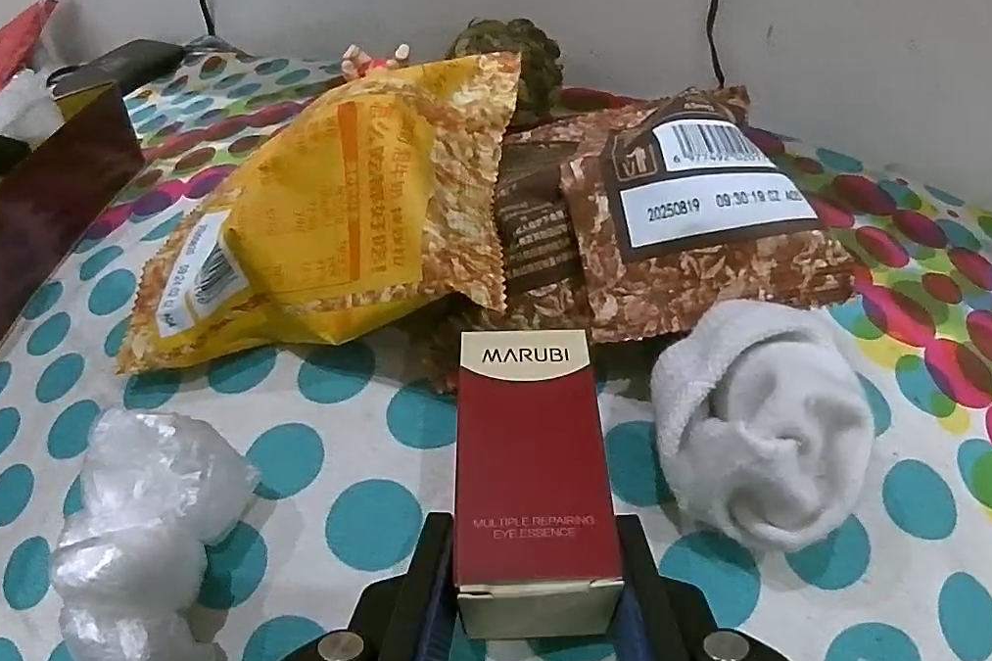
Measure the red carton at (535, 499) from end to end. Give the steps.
Real size ≈ 6.4 cm
Endpoints: (531, 331), (539, 637)
Size in the image = √((539 - 531)² + (637 - 331)²) = 306 px
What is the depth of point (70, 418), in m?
0.16
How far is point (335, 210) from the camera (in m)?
0.15
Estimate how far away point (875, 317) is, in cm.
18.1
